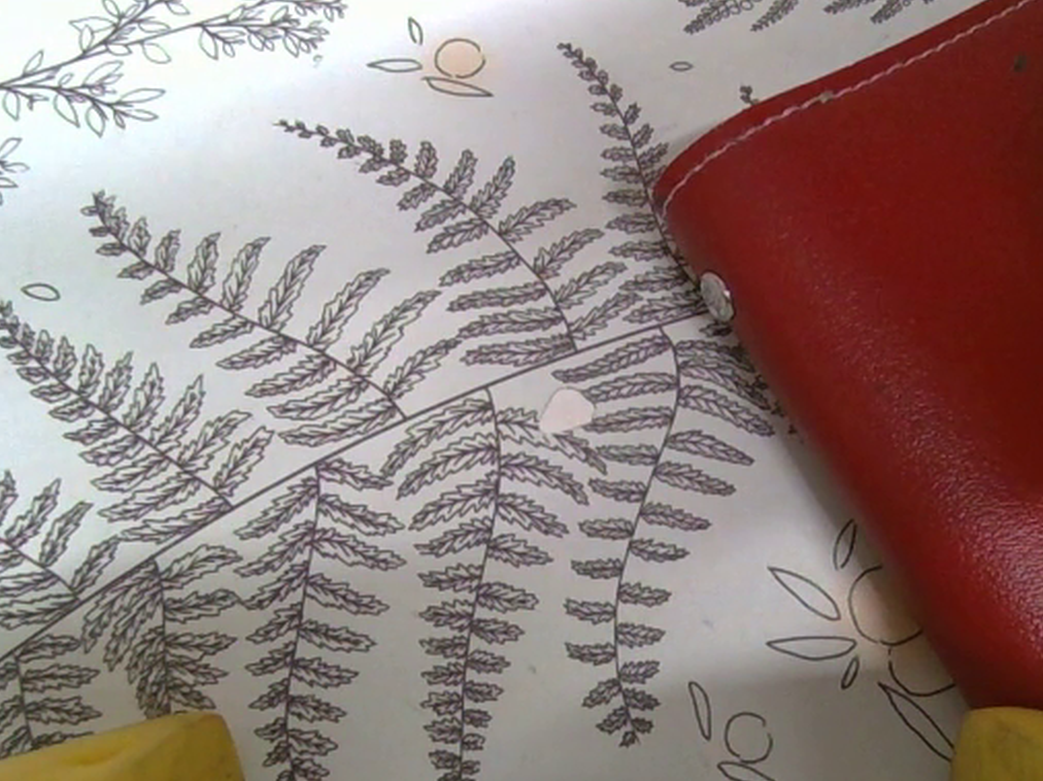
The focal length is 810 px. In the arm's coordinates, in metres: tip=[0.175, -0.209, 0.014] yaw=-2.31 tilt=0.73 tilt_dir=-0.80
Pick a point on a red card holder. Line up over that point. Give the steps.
Red card holder: at (920, 221)
Going straight down, the gripper lands at: (622, 739)
Error right in the picture: about 0.035 m
Error up in the picture: about 0.059 m
Picture right, in the arm's axes = (cos(yaw), sin(yaw)) = (cos(-2.31), sin(-2.31)) = (-0.674, -0.739)
Picture up, in the arm's axes = (-sin(yaw), cos(yaw)) = (0.739, -0.674)
Move = error right * picture right + error up * picture up = 0.035 * (-0.674, -0.739) + 0.059 * (0.739, -0.674) = (0.020, -0.066) m
New position = tip + move = (0.175, -0.209) + (0.020, -0.066) = (0.195, -0.275) m
Length of the move = sqrt(0.020^2 + (-0.066)^2) = 0.069 m
Lined up already (within 0.02 m)? 0.069 >= 0.02, so no
